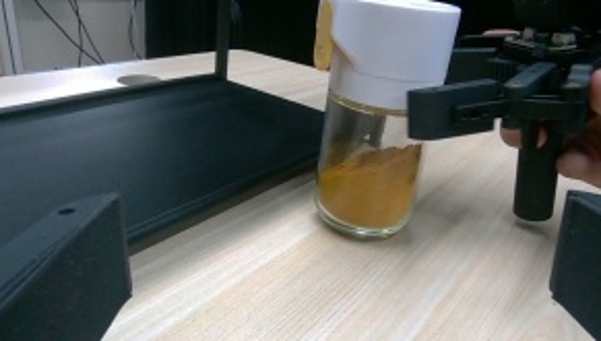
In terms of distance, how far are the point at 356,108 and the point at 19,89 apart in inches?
14.60

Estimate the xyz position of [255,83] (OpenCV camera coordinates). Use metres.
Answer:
(-0.053, -0.102, 0.529)

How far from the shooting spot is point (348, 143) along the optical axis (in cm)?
22.7

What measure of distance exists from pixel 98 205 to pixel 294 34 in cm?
133.1

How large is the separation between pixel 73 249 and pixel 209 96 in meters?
0.365

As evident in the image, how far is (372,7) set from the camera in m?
0.191

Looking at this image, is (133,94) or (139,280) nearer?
(139,280)

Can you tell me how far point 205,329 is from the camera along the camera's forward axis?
18.2cm

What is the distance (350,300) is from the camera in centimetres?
20.6

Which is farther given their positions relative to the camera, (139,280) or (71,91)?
(71,91)

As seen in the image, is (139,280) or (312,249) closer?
(139,280)

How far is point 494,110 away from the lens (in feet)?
0.722

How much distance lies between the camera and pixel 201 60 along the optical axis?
622 millimetres

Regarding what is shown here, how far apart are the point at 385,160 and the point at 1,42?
161.6 cm

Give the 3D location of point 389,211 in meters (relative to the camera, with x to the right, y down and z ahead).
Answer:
(0.048, 0.022, 0.240)

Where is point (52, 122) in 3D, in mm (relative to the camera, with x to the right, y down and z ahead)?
(-186, -36, 337)

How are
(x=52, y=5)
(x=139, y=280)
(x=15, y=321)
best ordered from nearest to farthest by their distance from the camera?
(x=15, y=321), (x=139, y=280), (x=52, y=5)

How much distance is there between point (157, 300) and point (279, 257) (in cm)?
6.4

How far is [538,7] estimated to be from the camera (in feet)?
0.862

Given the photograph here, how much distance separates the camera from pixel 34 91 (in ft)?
1.418

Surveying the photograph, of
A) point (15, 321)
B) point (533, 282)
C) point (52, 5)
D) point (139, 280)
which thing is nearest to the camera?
point (15, 321)

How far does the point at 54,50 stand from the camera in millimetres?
1563

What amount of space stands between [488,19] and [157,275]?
1.058 meters
